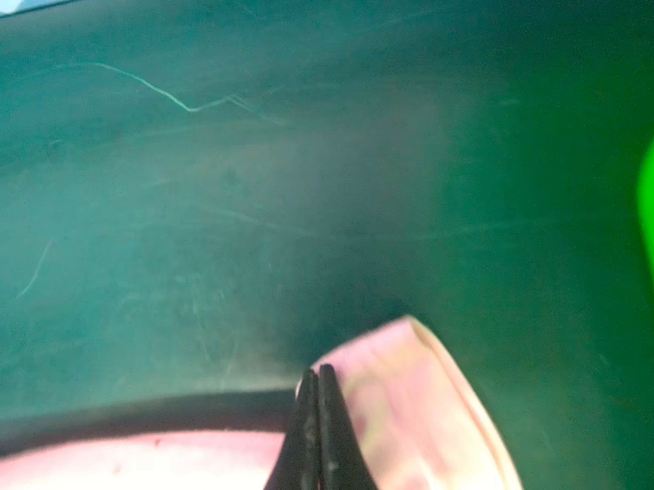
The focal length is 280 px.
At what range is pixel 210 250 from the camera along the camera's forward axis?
0.10 m

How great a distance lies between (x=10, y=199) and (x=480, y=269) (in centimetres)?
18.8

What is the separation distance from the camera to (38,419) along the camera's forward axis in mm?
109

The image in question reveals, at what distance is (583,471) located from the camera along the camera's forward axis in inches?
3.79

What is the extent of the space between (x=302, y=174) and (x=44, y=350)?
125mm

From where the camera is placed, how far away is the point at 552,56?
0.308 ft

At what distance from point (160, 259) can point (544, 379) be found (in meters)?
0.14

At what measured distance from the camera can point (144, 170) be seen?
0.10m

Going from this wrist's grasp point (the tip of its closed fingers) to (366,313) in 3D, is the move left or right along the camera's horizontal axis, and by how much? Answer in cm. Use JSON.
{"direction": "right", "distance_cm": 2.0}

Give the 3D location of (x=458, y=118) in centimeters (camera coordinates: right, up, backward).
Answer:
(4.5, 4.1, -9.6)

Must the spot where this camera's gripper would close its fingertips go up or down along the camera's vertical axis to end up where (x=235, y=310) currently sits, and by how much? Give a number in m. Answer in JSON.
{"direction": "up", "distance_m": 0.023}

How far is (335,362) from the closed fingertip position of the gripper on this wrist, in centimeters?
1.2

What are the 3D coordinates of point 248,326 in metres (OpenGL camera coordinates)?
(-0.029, -0.028, -0.102)

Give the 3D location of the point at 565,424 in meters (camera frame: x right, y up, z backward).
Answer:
(0.076, -0.054, -0.096)

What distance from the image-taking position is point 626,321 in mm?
94

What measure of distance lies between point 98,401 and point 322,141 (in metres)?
0.13

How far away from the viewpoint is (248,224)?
0.10 meters

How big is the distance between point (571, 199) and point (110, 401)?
0.18m

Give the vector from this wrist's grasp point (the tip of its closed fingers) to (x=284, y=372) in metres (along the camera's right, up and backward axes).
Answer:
(-0.009, 0.003, -0.005)

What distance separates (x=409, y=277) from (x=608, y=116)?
0.263 feet

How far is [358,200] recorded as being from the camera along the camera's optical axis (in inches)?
3.89

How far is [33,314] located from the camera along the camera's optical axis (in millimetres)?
108
